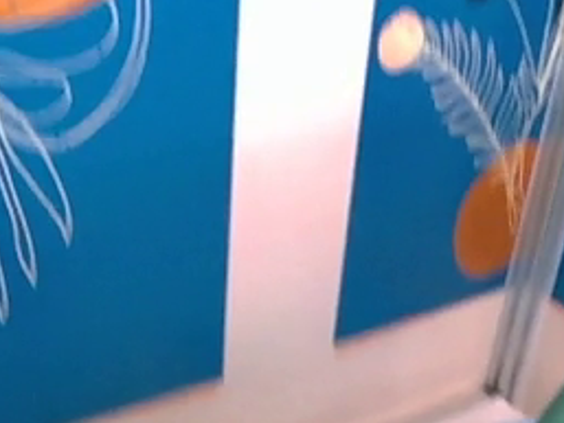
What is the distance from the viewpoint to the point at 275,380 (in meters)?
0.85

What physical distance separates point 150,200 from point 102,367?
5.88 inches

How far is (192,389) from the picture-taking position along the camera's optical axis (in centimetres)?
79.6

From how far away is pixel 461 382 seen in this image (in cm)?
103.5

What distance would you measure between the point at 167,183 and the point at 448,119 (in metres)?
0.29

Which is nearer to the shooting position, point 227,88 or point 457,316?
point 227,88

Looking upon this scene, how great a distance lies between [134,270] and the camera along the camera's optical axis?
71.2cm

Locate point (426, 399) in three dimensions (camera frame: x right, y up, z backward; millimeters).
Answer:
(171, -225, -1006)

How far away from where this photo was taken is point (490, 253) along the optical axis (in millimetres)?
956

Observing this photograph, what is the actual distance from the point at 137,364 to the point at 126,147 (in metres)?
0.20

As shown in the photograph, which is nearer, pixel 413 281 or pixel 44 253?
pixel 44 253

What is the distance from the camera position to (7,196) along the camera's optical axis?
63.2 centimetres

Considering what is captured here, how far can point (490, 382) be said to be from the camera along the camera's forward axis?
3.468 feet

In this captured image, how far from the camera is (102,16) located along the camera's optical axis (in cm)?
61.6

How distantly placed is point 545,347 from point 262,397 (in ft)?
1.22

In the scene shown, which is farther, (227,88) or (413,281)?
(413,281)

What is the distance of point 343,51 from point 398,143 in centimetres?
11.7

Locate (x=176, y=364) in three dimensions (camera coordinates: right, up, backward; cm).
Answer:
(-9.1, -13.6, -77.4)

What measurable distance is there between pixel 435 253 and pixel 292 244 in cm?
18.8

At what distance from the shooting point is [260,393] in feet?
2.78

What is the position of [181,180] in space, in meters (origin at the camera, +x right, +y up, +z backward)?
(-0.076, 0.022, -0.701)
